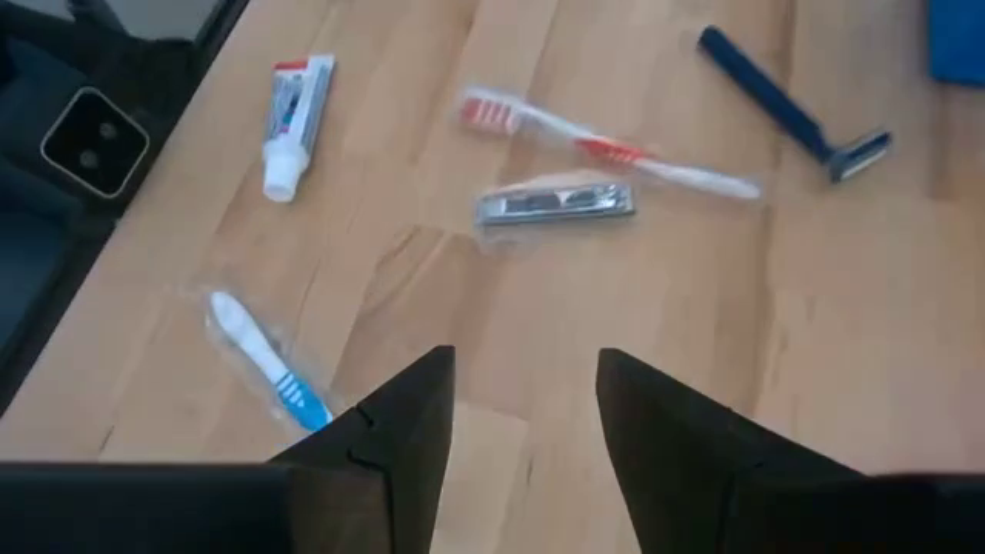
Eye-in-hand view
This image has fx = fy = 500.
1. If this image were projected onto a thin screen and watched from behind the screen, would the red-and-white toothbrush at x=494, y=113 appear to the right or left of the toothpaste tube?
left
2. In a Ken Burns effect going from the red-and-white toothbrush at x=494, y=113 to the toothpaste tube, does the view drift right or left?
left
